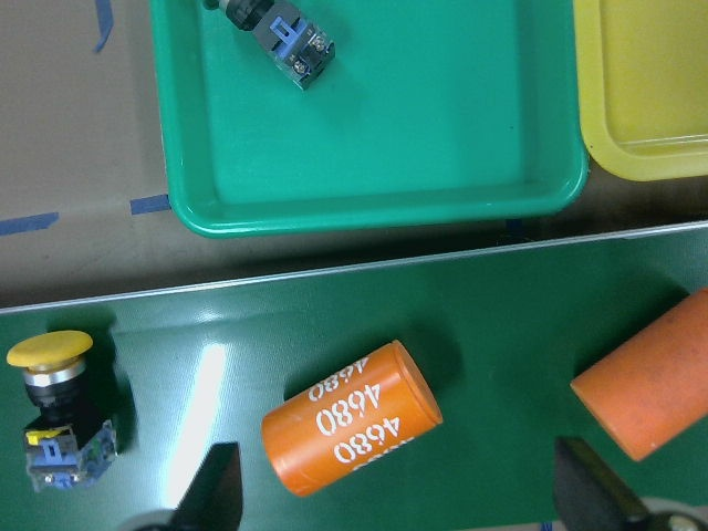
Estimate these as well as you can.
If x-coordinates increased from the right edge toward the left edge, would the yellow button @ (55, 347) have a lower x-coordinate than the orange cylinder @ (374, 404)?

No

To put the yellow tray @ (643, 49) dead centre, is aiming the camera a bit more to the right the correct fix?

Yes

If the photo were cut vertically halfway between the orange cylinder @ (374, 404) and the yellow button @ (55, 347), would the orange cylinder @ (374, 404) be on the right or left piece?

Right

